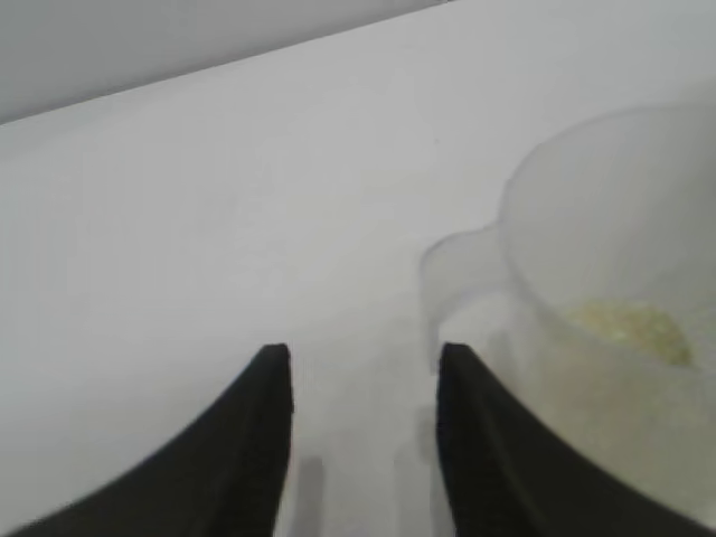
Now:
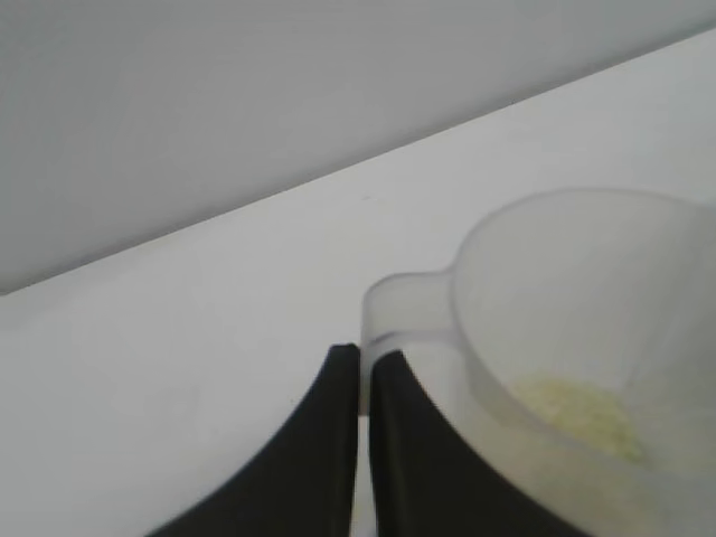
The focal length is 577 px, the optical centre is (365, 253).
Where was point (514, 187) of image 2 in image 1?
[556, 48]
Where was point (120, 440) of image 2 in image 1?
[161, 230]
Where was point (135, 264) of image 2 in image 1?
[177, 92]
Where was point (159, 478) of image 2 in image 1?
[196, 261]
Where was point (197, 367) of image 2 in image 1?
[233, 179]
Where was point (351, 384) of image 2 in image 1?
on the gripper
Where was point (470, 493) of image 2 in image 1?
on the gripper
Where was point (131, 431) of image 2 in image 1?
[171, 224]
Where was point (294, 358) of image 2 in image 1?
[325, 179]
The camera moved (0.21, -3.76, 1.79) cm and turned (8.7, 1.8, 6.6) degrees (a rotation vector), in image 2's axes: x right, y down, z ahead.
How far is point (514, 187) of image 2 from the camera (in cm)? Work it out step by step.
Same point in image 1: (556, 48)
Lens distortion: small
Without the rotation = (556, 48) rotated by (-8.7, -1.8, -6.6) degrees = (510, 125)
Shift in y = 125 - 187 = -62 px
Pixels from centre = 125 - 253 = -128 px
Depth = (focal length * move down - pixels from centre * move ahead) / shift = (577 * (-3.76) - (-128) * 1.79) / (-62) = (-2169.52 - (-229.12)) / (-62) = -1940.4 / (-62) = 31.3 cm
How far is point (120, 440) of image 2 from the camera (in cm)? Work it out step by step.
Same point in image 1: (161, 230)
Lens distortion: small
Without the rotation = (161, 230) rotated by (-8.7, -1.8, -6.6) degrees = (142, 343)
Shift in y = 343 - 440 = -97 px
Pixels from centre = 343 - 253 = 90 px
Depth = (focal length * move down - pixels from centre * move ahead) / shift = (577 * (-3.76) - 90 * 1.79) / (-97) = (-2169.52 - 161.1) / (-97) = -2330.62 / (-97) = 24.0 cm
